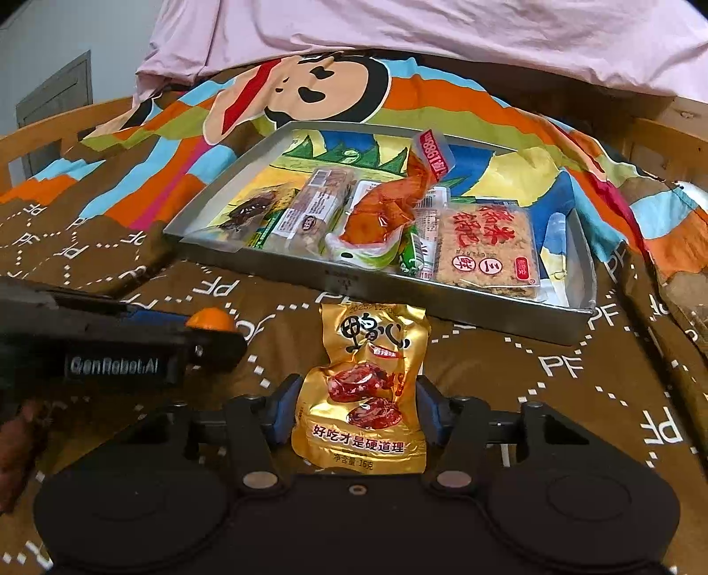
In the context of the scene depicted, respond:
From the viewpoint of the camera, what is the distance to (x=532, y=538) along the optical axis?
0.036 meters

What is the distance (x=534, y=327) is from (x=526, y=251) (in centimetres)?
5.8

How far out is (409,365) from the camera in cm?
14.8

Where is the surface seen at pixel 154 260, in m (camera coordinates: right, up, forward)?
(-0.178, 0.039, 0.248)

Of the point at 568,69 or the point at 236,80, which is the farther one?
the point at 236,80

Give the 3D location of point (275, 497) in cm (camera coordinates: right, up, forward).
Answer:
(-1.5, -3.5, 5.1)

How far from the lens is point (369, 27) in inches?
18.19

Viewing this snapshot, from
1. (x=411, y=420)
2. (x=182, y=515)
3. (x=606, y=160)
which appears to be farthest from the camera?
(x=606, y=160)

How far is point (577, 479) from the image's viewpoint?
0.048m

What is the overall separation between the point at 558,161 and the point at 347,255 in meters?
0.382

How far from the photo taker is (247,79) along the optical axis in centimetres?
47.0

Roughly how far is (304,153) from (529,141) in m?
0.318

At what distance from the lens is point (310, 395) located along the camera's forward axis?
0.133m

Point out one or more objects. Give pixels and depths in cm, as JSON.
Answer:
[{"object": "gold packet", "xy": [365, 394], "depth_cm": 13.6}]

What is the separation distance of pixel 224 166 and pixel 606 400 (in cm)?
40.8

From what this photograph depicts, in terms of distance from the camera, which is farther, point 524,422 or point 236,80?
point 236,80

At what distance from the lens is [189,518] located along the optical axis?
0.133ft

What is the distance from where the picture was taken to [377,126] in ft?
1.222
